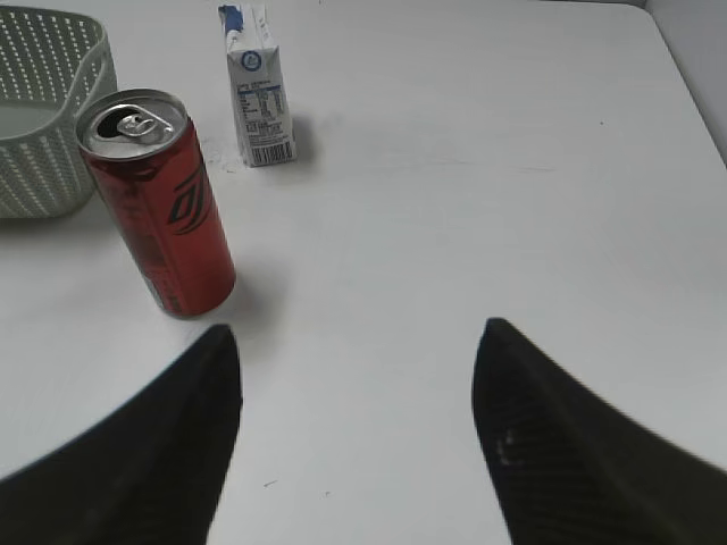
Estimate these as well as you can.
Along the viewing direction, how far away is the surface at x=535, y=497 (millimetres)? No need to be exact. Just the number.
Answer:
87
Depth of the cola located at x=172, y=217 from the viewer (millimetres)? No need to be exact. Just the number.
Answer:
292
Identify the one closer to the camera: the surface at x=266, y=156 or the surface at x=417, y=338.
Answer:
surface at x=417, y=338
